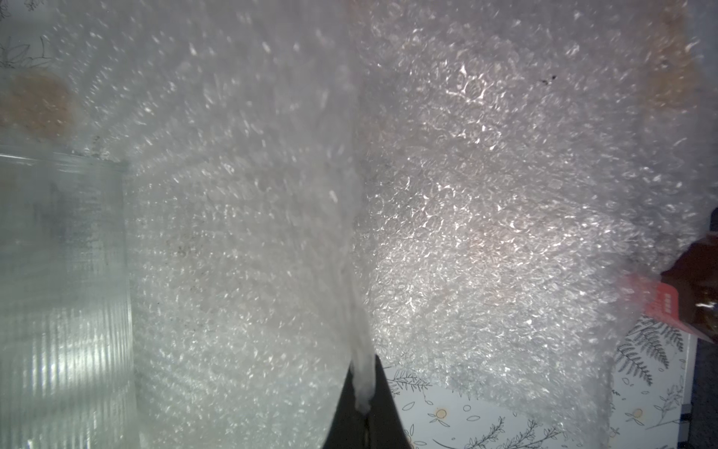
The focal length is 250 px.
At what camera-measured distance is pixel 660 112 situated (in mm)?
145

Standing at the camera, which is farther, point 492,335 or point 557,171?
point 492,335

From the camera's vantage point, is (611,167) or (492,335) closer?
(611,167)

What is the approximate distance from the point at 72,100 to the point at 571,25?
0.963 feet

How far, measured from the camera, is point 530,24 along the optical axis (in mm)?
142

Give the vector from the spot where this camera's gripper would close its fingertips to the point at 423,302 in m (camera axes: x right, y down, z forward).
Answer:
(0.046, 0.003, 0.094)

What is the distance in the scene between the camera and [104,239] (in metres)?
0.162

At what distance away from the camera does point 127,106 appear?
0.149m

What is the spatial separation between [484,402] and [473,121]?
8.29 inches

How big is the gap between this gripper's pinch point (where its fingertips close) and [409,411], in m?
0.155

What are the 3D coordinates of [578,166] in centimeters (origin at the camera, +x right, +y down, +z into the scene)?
(13.9, -3.6, 16.2)

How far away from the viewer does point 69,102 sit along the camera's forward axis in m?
0.150

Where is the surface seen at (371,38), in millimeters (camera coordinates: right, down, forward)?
(5, -106, 152)

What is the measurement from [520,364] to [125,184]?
0.315m

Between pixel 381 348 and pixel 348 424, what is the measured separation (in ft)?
0.464

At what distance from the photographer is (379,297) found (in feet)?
0.610

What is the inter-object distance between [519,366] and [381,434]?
19.9cm

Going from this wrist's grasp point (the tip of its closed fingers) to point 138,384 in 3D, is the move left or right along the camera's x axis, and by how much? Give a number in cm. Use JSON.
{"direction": "left", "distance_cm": 16.3}

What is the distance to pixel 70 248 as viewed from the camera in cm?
15.6

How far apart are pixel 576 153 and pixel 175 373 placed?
305 mm

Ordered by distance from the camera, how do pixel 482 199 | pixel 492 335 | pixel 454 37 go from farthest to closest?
pixel 492 335 > pixel 482 199 > pixel 454 37

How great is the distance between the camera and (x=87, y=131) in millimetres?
153

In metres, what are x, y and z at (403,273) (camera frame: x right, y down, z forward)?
(0.030, 0.032, 0.183)

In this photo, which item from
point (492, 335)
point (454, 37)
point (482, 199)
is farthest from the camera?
point (492, 335)

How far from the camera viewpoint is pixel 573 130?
15.5cm

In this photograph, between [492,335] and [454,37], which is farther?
[492,335]

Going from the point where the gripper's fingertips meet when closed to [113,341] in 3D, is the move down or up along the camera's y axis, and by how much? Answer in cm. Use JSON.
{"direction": "down", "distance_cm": 2.2}
